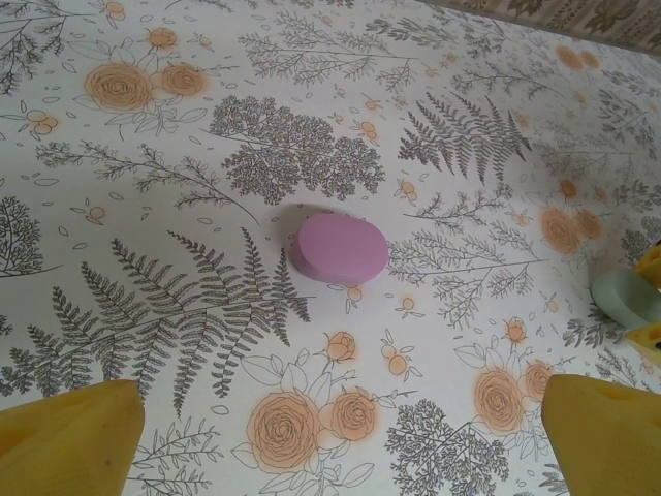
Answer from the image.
> Range to the pink case at (340, 248) in centimetres?
That's 24.5 cm.
> Range to point (42, 421) in centimetres?
That's 7.0 cm.
> Range to point (563, 204) in centimetres?
That's 37.5 cm.
